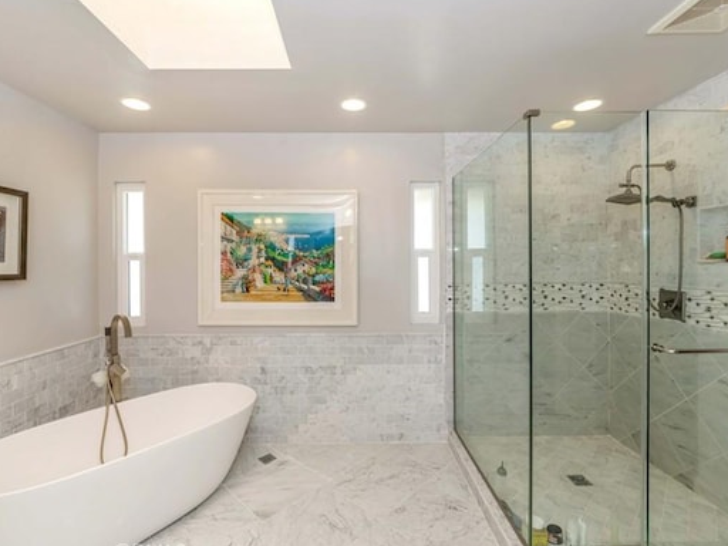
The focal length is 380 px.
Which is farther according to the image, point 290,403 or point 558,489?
point 290,403

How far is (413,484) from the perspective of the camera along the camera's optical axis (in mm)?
2425

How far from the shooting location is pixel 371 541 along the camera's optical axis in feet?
6.38

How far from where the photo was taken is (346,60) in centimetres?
180

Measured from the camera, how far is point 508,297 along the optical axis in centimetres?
234

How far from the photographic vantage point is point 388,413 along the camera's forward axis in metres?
2.95

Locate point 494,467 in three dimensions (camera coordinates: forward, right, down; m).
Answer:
(2.38, 0.79, 1.18)

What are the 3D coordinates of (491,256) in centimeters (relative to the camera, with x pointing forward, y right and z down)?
(250, 83, -11)

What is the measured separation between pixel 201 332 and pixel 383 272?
1474mm

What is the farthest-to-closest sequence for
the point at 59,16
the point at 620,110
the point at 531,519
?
1. the point at 620,110
2. the point at 531,519
3. the point at 59,16

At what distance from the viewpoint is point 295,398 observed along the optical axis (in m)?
2.91

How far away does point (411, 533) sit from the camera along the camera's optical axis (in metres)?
2.00

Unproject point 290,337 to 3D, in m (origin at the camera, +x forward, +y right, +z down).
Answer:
(2.91, -0.57, 0.49)

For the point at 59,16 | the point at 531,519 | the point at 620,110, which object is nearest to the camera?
the point at 59,16

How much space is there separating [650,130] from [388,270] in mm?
1755

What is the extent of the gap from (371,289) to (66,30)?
2233 millimetres

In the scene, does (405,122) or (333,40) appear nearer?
(333,40)

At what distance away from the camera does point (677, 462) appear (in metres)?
2.12

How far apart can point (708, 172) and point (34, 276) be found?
390 cm

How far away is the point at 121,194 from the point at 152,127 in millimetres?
593

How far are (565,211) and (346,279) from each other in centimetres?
154

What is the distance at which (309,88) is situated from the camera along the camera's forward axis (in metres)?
2.10

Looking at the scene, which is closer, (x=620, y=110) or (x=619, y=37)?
(x=619, y=37)
